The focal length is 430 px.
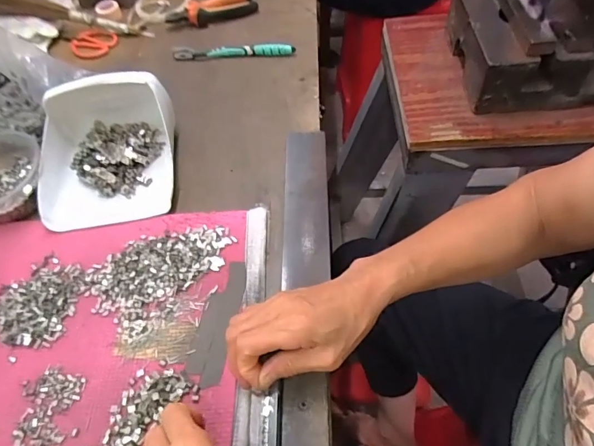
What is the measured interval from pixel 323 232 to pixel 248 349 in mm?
175

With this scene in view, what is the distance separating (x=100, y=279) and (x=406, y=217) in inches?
18.27

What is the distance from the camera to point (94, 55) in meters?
0.680

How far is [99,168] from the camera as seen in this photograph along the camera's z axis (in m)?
0.506

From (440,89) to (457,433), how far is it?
0.536 meters

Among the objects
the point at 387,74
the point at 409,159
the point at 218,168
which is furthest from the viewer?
the point at 387,74

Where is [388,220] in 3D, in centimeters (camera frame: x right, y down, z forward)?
(15.0, -0.4, 69.7)

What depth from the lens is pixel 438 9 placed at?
3.691 ft

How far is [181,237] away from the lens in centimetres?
45.2

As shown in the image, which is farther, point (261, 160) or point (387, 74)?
point (387, 74)

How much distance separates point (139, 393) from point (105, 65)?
20.44 inches

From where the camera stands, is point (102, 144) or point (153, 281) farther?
point (102, 144)

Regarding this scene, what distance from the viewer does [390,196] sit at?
2.235 feet

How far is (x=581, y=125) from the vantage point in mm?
557

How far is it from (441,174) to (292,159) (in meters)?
0.242

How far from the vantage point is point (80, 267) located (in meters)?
0.443

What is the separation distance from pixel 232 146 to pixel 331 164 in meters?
0.929

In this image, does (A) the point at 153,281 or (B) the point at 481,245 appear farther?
(A) the point at 153,281

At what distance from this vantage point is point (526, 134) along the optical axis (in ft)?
1.841

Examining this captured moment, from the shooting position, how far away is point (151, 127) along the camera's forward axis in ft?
1.856

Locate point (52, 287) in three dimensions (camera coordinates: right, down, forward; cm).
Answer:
(-24.6, 6.5, 42.7)

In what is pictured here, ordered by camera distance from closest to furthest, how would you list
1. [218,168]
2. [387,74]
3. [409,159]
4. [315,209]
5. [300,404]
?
[300,404]
[315,209]
[218,168]
[409,159]
[387,74]

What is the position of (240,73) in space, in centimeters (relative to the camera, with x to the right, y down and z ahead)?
(-8.2, -21.9, 62.1)
